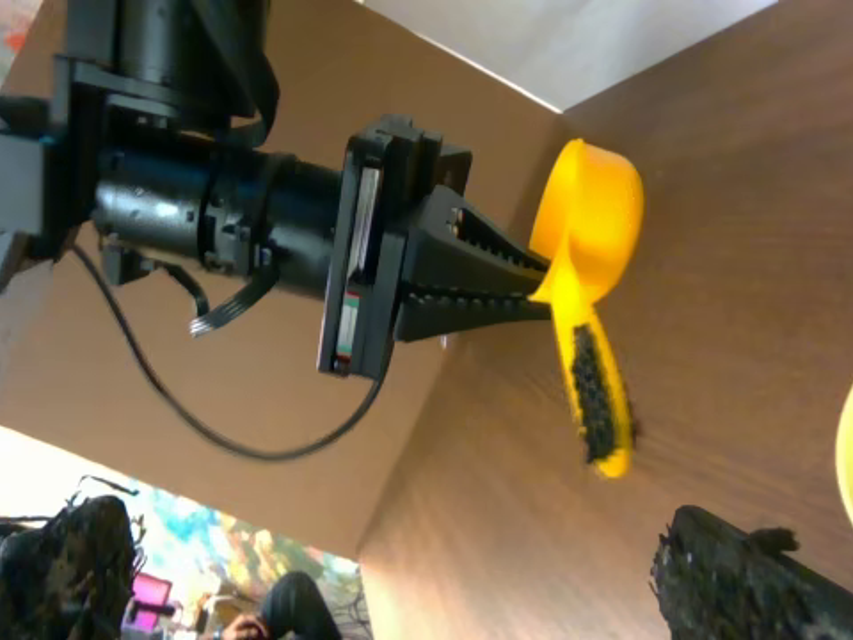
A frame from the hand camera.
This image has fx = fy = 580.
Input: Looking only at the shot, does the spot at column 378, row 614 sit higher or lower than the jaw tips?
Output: lower
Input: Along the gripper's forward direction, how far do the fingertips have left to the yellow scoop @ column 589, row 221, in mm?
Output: about 121 millimetres
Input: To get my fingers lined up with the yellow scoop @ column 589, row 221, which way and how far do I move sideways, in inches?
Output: right by 2.5 inches
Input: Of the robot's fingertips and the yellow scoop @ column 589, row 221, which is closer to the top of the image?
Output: the yellow scoop @ column 589, row 221
